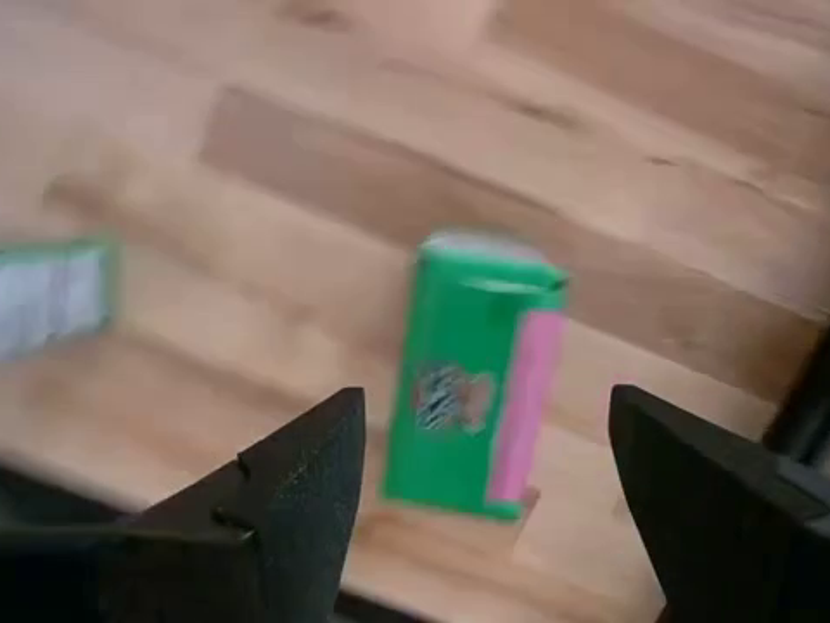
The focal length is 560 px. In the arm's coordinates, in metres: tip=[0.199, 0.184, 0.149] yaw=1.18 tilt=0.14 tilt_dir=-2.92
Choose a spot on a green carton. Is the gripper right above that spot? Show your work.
Green carton: at (472, 376)
Spot straight below the gripper: (494, 350)
Error right in the picture ≈ -0.005 m
Error up in the picture ≈ -0.007 m
Picture right, in the arm's axes = (cos(yaw), sin(yaw)) = (cos(1.18), sin(1.18)) = (0.381, 0.925)
Picture up, in the arm's axes = (-sin(yaw), cos(yaw)) = (-0.925, 0.381)
Move = error right × picture right + error up × picture up = -0.005 × (0.381, 0.925) + (-0.007) × (-0.925, 0.381) = (0.005, -0.007) m
Target = tip + move = (0.199, 0.184) + (0.005, -0.007) = (0.204, 0.177) m
Distance to move = √(0.005² + (-0.007)²) = 0.009 m
Lined up (within 0.02 m)? 0.009 < 0.02, so yes
